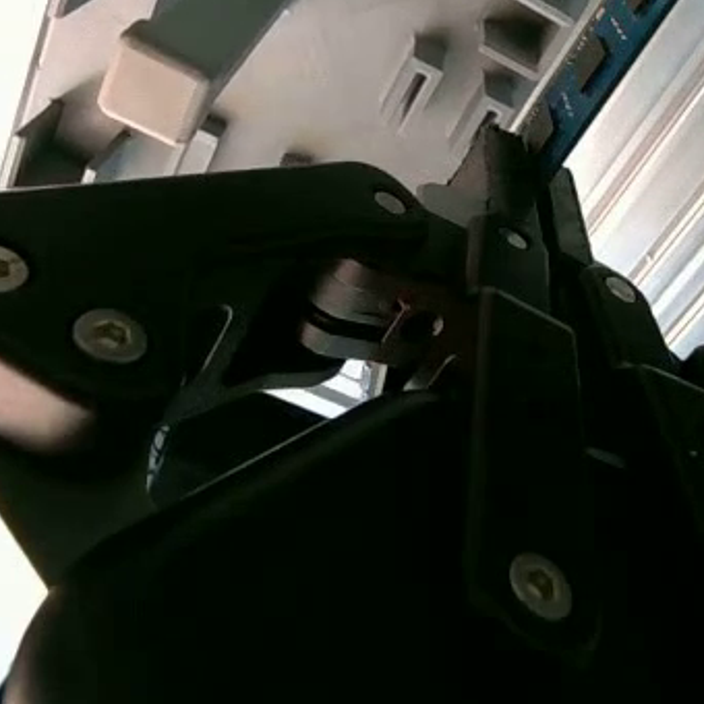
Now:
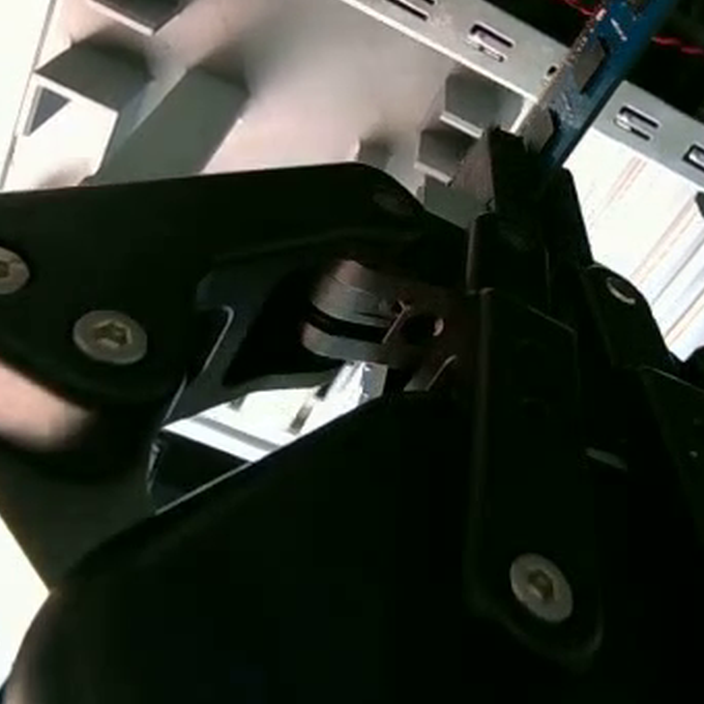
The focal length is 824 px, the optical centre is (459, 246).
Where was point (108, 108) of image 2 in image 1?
out of view
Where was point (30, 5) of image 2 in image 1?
out of view
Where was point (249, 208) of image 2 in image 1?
on the gripper
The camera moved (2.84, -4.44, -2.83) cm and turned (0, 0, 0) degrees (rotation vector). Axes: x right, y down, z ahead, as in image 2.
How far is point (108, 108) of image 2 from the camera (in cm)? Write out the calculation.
Same point in image 1: out of view, so can't triangulate
Depth by eye ~ 35.2 cm
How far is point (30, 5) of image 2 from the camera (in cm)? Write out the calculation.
Same point in image 1: out of view, so can't triangulate
Depth by eye ~ 37.1 cm
